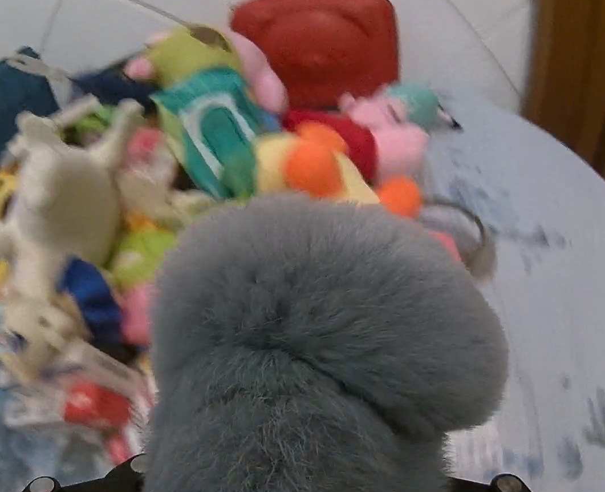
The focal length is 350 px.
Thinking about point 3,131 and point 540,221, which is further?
point 3,131

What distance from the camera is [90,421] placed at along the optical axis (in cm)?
16.6

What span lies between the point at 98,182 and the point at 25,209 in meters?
0.061

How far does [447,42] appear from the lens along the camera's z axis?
0.682 meters

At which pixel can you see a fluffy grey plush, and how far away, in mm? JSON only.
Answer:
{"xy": [311, 370], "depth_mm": 59}

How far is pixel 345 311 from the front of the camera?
6.0 cm

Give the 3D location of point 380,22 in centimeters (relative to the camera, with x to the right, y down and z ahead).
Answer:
(13.6, -38.3, 49.8)

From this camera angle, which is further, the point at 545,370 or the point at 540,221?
the point at 540,221

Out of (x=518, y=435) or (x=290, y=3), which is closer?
(x=518, y=435)

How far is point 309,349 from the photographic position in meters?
0.060

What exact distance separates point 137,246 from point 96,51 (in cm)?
71.2

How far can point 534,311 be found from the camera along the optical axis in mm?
246

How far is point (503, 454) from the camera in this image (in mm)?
169

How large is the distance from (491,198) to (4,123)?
70.2cm

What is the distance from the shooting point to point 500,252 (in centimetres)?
29.8

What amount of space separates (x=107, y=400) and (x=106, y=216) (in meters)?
0.143

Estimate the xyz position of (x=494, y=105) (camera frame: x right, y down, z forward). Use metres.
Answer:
(0.380, -0.293, 0.586)

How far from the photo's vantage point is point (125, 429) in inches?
7.15
